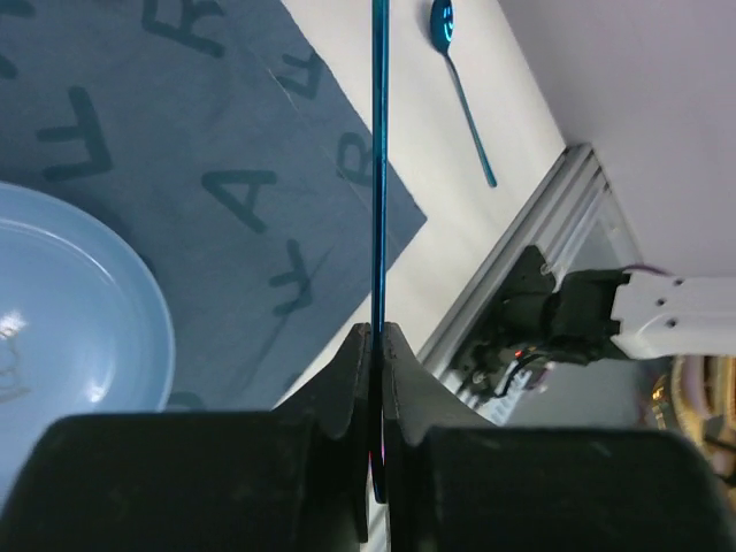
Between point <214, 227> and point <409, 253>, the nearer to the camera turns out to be point <214, 227>.
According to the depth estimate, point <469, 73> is 0.51 m from the camera.
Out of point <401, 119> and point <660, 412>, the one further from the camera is point <660, 412>.
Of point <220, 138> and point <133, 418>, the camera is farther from point <220, 138>.
